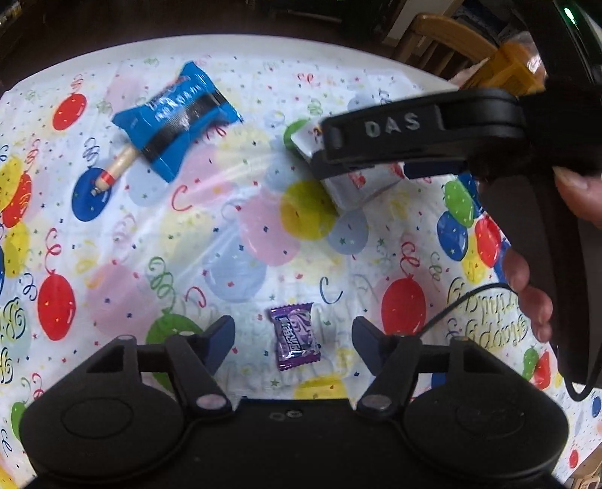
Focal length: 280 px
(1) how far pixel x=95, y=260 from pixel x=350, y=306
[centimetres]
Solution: 18
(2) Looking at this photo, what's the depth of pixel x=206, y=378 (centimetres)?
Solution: 7
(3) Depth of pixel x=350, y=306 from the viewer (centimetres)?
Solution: 20
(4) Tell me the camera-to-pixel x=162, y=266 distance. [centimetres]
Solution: 17
